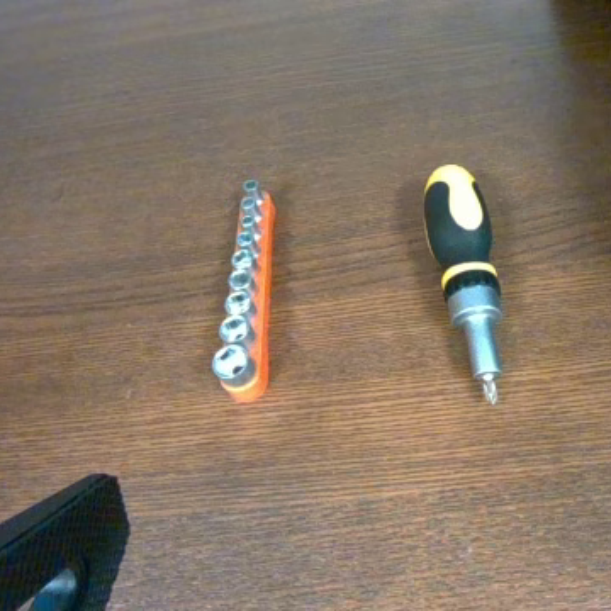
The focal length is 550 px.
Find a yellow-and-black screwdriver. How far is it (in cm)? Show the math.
Pixel: (457, 214)
Opposite edges: (443, 288), (495, 280)
Size in pixels = √((495 - 443)² + (288 - 280)²) = 53 px
True size ≈ 2.2 cm
Depth = focal length · true size / size in pixels = 550 · 2.2 / 53 = 22.8 cm
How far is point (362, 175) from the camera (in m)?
0.312
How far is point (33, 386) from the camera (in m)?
0.259
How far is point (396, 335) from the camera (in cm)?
25.0
